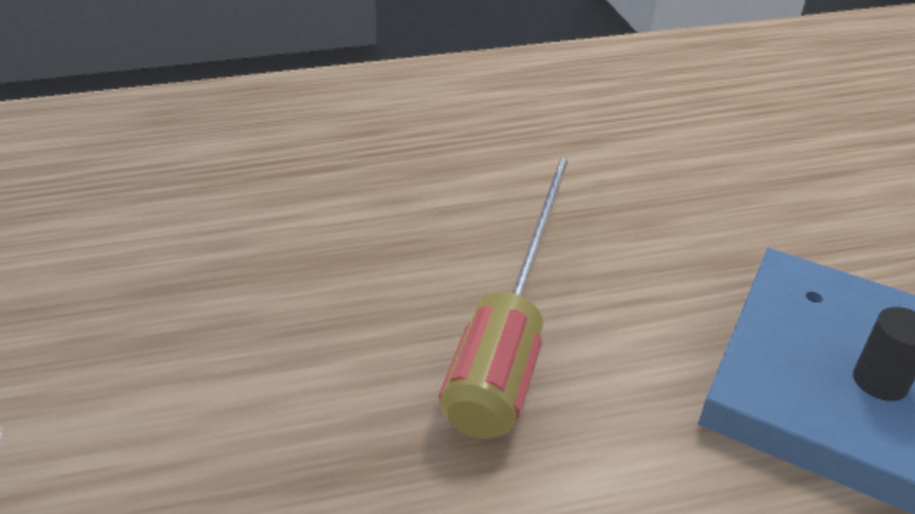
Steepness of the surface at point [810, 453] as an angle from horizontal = 90°
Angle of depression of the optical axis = 41°
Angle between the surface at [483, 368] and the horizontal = 8°
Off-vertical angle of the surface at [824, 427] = 90°
